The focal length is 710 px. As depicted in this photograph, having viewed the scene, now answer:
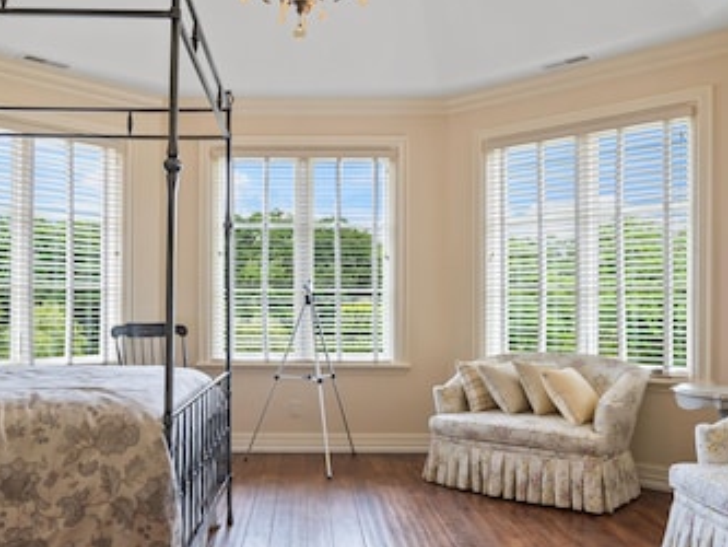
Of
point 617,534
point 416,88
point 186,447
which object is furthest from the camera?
point 416,88

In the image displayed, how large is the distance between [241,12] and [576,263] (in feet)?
9.54

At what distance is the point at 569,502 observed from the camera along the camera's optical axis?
4.13 metres

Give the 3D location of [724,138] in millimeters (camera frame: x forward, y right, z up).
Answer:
(4623, 2205, 820)

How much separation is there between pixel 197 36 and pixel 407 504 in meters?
2.80

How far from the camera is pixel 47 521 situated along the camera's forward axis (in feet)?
6.75

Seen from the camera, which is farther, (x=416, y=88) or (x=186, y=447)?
(x=416, y=88)

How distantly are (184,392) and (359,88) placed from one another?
326cm

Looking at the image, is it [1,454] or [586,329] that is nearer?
[1,454]

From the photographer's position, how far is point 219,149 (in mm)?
5490

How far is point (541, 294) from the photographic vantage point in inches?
208

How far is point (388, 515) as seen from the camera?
391 cm

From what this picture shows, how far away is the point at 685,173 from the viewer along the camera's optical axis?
4789 mm

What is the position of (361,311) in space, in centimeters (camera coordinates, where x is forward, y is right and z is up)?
(557, -3, -31)

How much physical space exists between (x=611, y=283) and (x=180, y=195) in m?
3.19

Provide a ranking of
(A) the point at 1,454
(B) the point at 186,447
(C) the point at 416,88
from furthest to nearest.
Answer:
(C) the point at 416,88 → (B) the point at 186,447 → (A) the point at 1,454

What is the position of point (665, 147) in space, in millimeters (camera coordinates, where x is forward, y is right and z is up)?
(4863, 1953, 813)

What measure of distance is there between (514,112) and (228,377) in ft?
9.95

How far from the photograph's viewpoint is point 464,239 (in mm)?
5577

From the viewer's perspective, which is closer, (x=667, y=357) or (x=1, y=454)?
(x=1, y=454)

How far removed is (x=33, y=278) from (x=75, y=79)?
1.48m

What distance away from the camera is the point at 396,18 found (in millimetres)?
4969

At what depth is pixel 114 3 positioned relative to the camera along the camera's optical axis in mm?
4365
